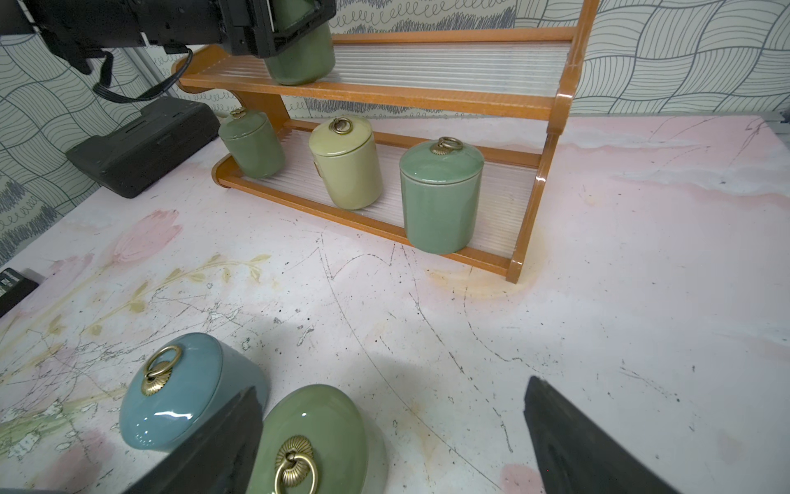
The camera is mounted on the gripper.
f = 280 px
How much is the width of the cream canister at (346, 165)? Roughly 7.6 centimetres
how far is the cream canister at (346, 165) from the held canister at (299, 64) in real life Roughly 10.2 centimetres
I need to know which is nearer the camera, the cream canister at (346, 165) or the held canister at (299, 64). The held canister
